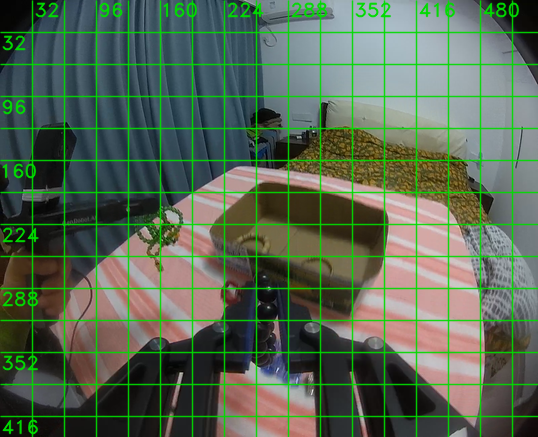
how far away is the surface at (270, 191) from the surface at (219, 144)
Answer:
155.2 centimeters
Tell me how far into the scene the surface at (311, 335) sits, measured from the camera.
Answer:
7.0 centimeters
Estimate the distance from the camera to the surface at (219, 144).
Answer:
178.5 centimeters
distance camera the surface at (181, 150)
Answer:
151.2 centimeters
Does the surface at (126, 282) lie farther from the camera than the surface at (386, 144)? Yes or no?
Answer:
no
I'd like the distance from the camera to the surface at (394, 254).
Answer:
38.4 centimeters
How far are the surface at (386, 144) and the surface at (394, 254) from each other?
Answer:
184.2 centimeters
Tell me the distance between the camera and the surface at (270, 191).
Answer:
48.4 centimeters
